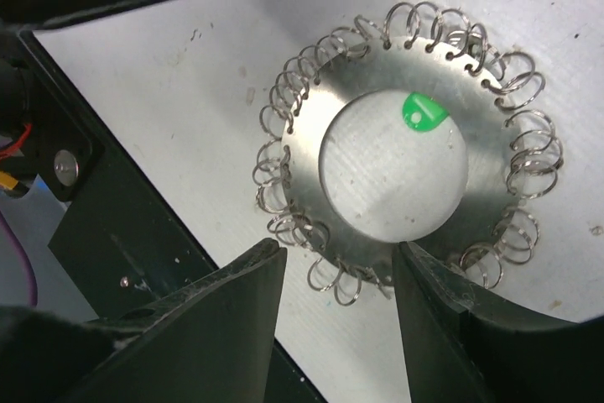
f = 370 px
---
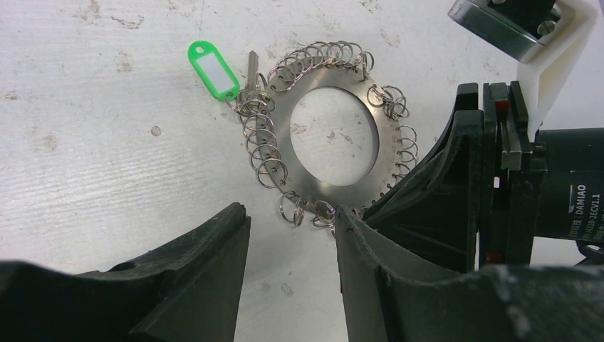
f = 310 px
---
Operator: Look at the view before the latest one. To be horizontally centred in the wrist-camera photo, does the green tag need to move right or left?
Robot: left
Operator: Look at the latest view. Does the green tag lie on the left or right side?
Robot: left
